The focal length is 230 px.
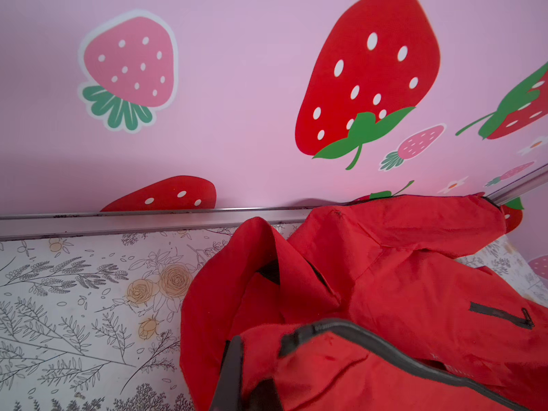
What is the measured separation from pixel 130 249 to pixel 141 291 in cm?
5.1

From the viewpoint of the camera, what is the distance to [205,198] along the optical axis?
0.32m

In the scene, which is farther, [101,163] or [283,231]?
[283,231]

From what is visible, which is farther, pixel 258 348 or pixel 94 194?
pixel 94 194

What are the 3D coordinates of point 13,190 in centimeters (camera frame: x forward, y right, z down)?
(20.9, -26.6, -1.5)

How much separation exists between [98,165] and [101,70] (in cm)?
9.8

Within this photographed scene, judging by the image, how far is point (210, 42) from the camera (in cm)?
17.6

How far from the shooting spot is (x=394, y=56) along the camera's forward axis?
24.5 centimetres

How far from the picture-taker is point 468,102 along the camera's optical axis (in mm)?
342

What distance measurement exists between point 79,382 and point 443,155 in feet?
1.92

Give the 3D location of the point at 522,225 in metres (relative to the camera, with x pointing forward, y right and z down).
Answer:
(0.692, 0.662, 0.052)

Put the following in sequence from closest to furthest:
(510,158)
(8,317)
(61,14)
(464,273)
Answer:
(61,14) → (8,317) → (464,273) → (510,158)

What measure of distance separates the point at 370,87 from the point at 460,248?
1.227 feet

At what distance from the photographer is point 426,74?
27.7cm

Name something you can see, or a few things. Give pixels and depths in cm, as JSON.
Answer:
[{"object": "jacket", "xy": [426, 284], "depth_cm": 38.9}]

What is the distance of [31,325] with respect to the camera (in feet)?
0.63

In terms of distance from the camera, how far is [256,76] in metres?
0.21

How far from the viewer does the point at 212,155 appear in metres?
0.27
